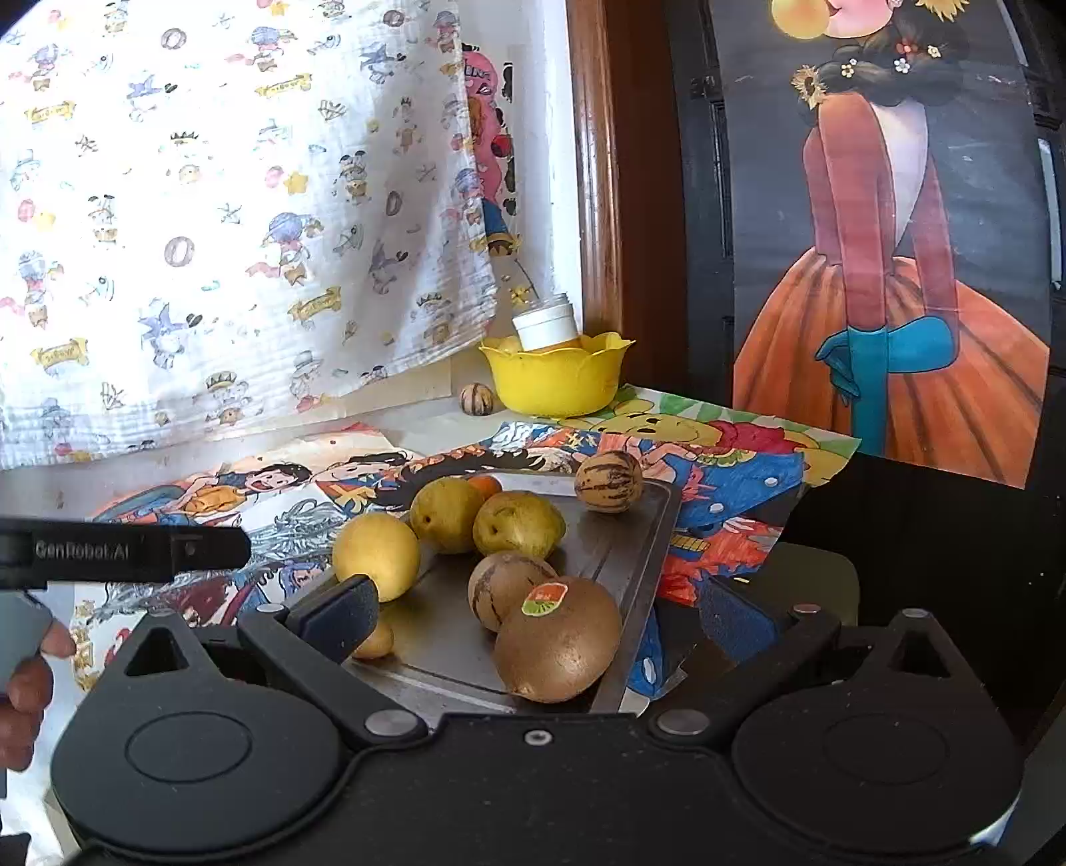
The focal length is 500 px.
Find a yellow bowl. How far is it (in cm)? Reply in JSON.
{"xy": [560, 383], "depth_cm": 62.8}
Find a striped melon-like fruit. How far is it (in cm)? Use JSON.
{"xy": [608, 482], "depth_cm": 36.9}
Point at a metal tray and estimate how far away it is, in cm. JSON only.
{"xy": [438, 669], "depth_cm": 23.5}
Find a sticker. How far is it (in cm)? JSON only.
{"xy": [545, 597], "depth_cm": 20.5}
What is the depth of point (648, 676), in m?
0.220
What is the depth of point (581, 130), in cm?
67.9
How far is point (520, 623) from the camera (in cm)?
20.1
